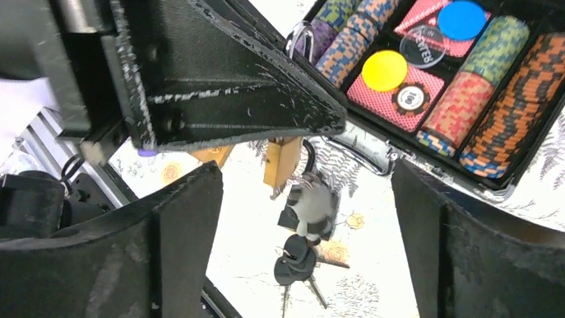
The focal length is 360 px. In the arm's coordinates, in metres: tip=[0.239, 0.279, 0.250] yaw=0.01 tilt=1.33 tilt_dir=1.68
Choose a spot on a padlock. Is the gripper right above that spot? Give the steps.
Padlock: pixel (284, 147)
Where the gripper would land: (399, 238)
Gap right in the picture ≈ -0.015 m
Gap up in the picture ≈ 0.015 m
Picture right, in the arm's axes = (cos(yaw), sin(yaw)) = (cos(0.01), sin(0.01)) = (1.000, 0.010)
Picture up, in the arm's axes = (-sin(yaw), cos(yaw)) = (-0.010, 1.000)
Move = gap right × picture right + gap up × picture up = -0.015 × (1.000, 0.010) + 0.015 × (-0.010, 1.000) = (-0.015, 0.015) m
Target = tip + move = (0.239, 0.279) + (-0.015, 0.015) = (0.224, 0.294) m
Distance to move = √((-0.015)² + 0.015²) = 0.021 m
Lined up (within 0.02 m)? 0.021 ≥ 0.02, so no
